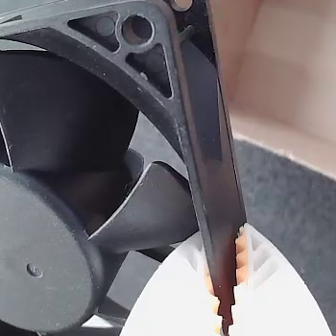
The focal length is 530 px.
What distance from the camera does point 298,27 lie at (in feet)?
1.07

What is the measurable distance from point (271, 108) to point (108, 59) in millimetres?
244

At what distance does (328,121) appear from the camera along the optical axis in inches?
12.50

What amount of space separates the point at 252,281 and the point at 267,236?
229mm

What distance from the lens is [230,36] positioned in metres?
0.32

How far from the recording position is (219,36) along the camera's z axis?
310 millimetres

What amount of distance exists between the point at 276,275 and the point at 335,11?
0.781 ft

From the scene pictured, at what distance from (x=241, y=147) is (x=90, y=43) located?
25.7 cm

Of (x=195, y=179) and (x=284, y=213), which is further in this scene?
(x=284, y=213)

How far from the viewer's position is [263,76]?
0.34m

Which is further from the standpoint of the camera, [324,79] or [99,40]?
[324,79]

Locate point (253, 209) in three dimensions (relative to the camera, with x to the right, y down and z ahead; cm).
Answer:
(5.7, 2.8, 35.3)

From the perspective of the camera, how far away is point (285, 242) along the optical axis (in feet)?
1.11

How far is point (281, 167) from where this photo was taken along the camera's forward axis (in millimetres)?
340

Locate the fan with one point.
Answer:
[50,190]

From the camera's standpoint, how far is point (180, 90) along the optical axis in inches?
4.22

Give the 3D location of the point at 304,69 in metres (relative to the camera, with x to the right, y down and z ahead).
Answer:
(0.086, -0.063, 0.325)

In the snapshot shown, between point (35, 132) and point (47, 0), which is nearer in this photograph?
point (35, 132)
